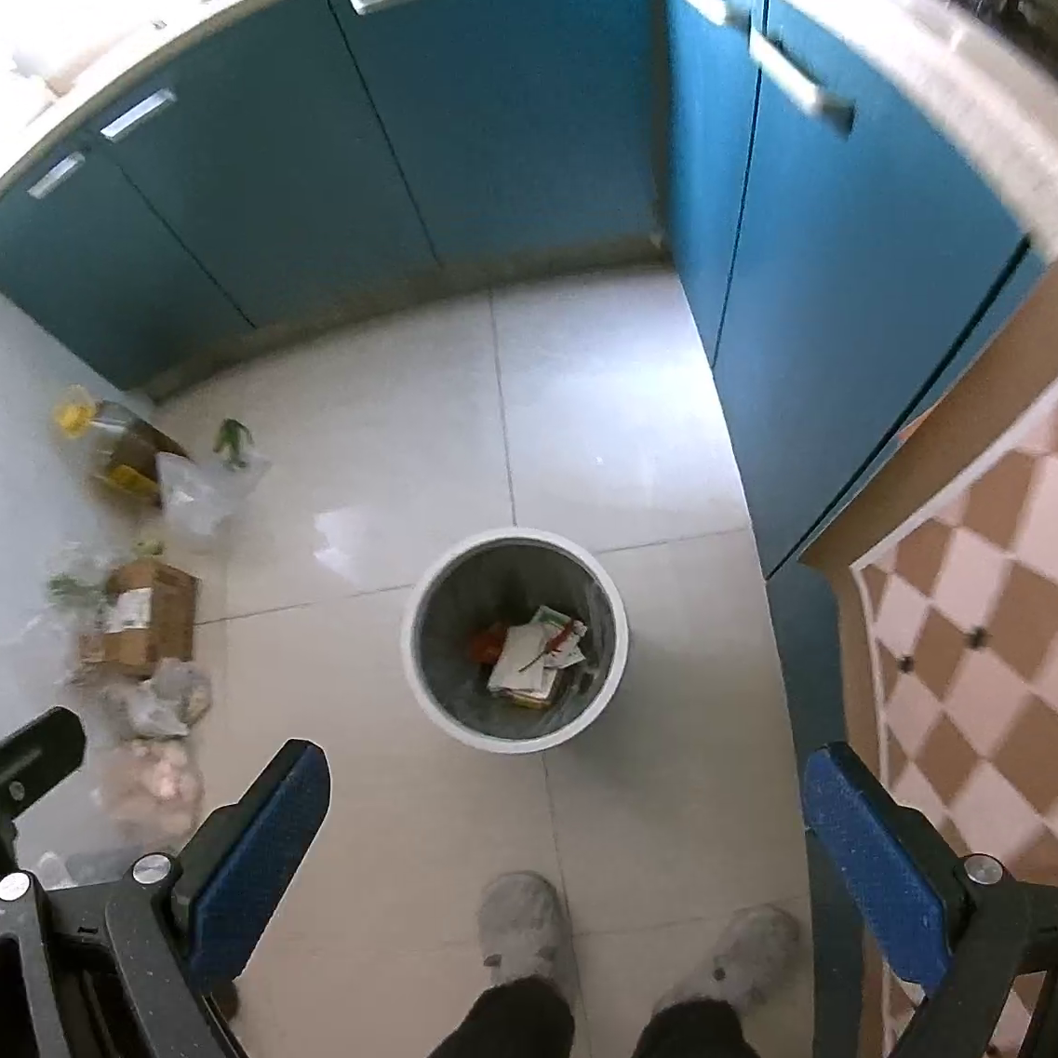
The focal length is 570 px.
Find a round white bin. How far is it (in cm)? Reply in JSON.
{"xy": [494, 577], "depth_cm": 69.8}
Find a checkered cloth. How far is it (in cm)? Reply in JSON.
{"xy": [1042, 682], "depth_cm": 18.0}
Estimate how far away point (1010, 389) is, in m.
0.179
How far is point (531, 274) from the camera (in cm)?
101.5
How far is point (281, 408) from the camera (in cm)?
104.0
